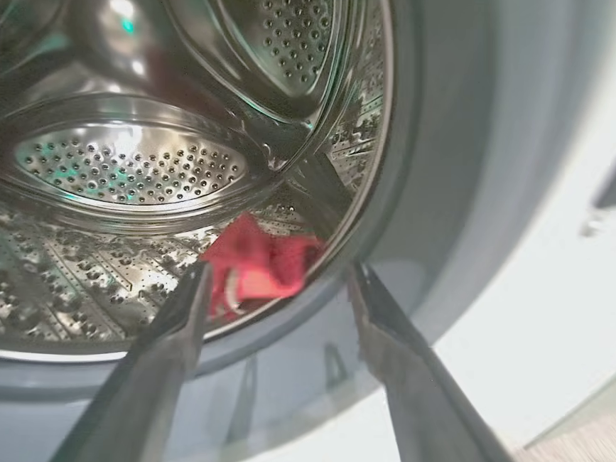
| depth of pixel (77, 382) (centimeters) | 23 |
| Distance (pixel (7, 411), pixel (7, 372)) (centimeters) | 3 |
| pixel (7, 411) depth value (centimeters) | 20 |
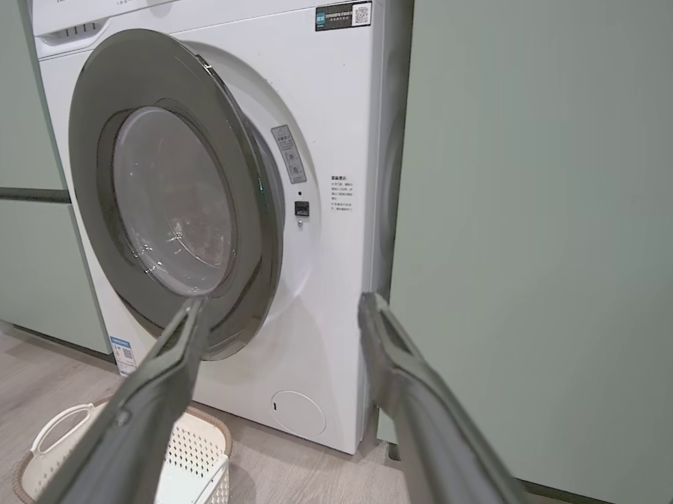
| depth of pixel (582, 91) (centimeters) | 40 |
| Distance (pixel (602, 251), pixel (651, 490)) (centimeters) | 37 |
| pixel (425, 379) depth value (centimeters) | 8 |
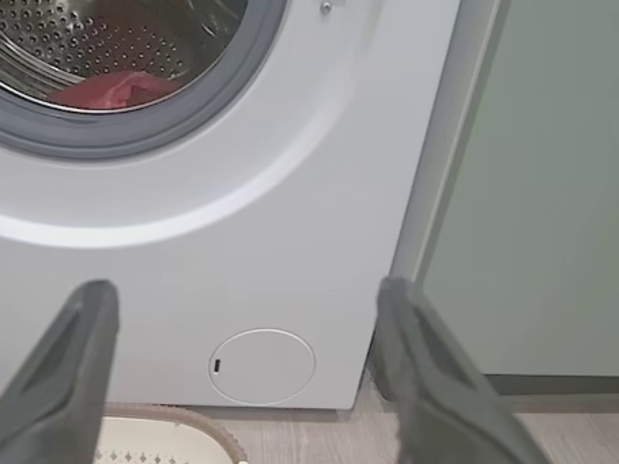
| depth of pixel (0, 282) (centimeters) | 61 |
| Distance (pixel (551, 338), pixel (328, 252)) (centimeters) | 29 |
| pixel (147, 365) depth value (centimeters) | 69 |
